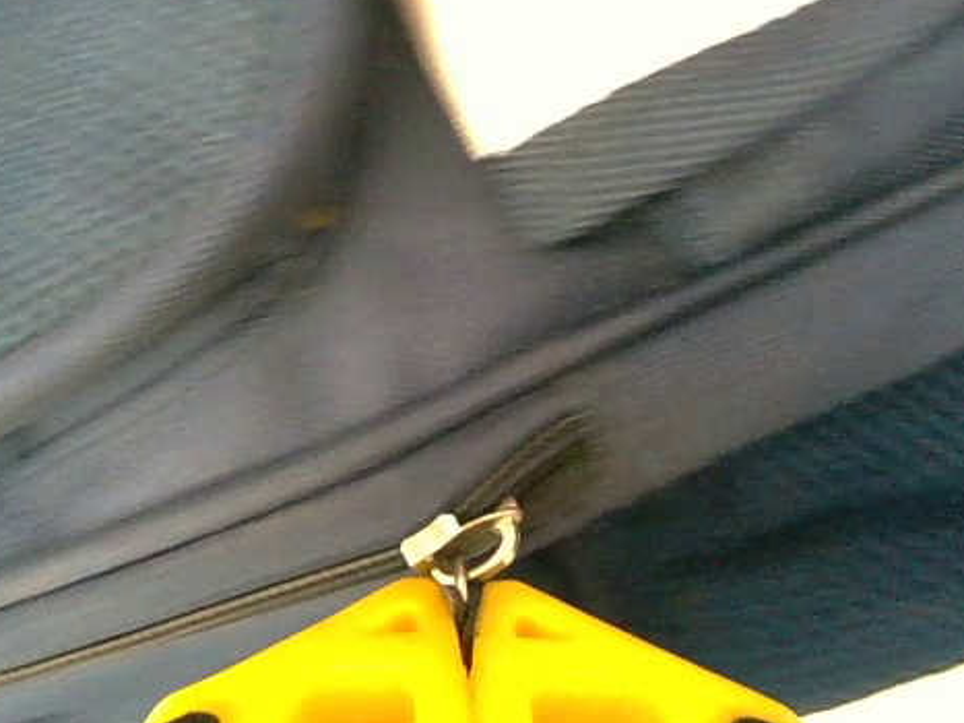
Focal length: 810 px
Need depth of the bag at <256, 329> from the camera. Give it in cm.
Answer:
9.2 cm
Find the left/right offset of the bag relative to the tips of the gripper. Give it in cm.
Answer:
2.5 cm to the left
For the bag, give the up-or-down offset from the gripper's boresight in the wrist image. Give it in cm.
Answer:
3.1 cm up
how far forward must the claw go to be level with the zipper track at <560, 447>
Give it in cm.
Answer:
0.8 cm
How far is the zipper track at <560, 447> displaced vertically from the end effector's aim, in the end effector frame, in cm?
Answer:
2.0 cm up
